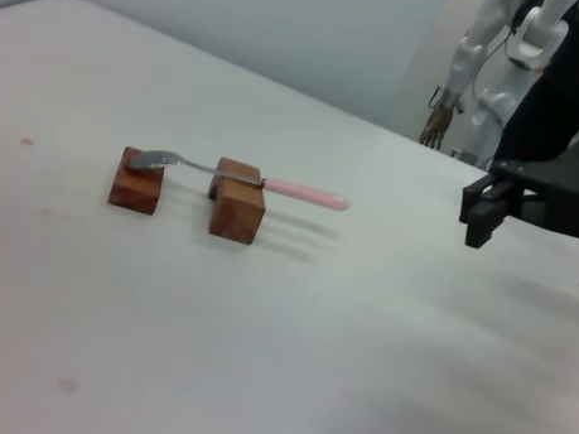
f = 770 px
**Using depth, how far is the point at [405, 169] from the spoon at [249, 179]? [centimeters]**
Roughly 27.6 cm.

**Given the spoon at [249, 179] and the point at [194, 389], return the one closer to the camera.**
The point at [194, 389].

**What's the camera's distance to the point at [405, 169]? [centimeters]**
Roughly 75.4 cm.

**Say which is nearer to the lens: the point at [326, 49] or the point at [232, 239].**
The point at [232, 239].

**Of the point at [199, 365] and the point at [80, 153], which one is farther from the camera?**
The point at [80, 153].

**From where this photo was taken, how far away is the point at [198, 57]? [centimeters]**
Roughly 82.6 cm.

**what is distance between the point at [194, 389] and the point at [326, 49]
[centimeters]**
Roughly 56.0 cm.

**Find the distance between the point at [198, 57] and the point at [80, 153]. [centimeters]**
Roughly 32.8 cm.

